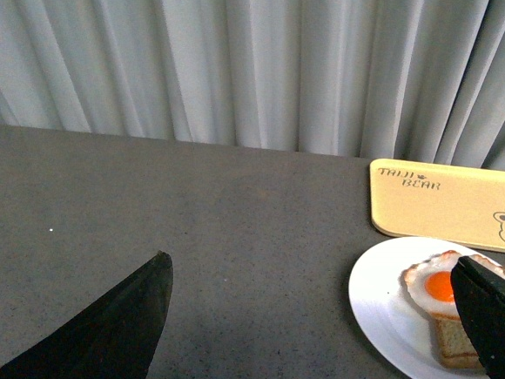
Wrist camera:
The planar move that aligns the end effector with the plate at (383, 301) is 109 millimetres right and 230 millimetres down.
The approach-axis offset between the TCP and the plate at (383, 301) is 196 millimetres.
